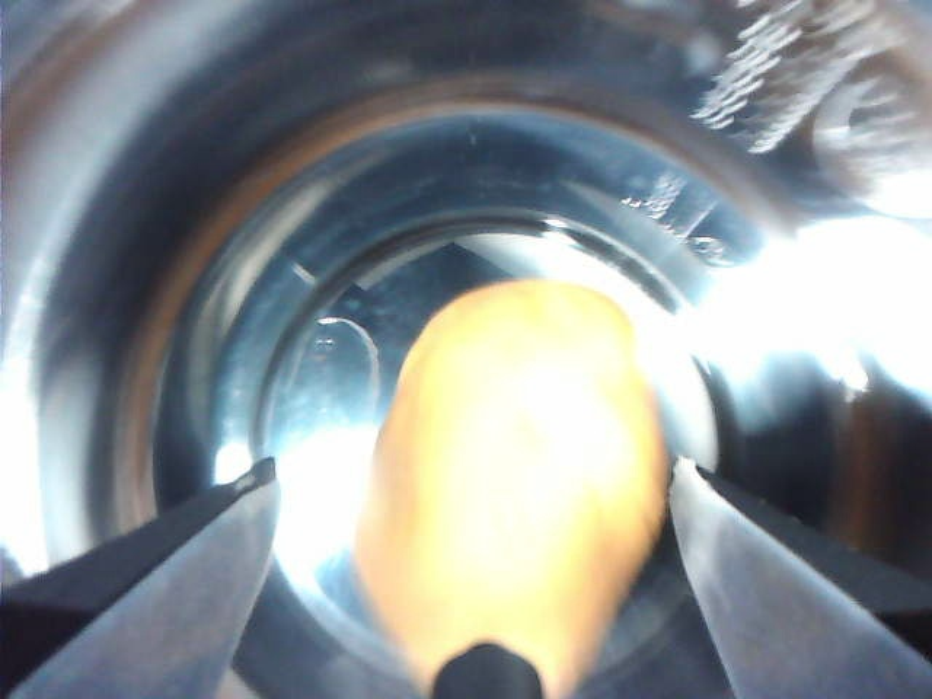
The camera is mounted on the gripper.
* **the orange-brown potato at pixel (x=513, y=513) lateral position vs fingertips:** 0.6 cm right
* **the orange-brown potato at pixel (x=513, y=513) depth value:** 11.5 cm
